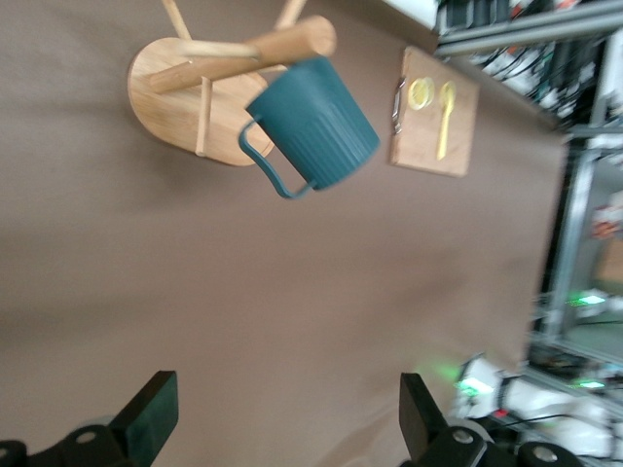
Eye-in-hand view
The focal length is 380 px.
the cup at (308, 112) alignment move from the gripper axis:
right 0.5 cm, up 14.8 cm
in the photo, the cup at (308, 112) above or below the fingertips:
above
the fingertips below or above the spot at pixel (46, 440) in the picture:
above
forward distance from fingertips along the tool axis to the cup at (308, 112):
14.4 cm
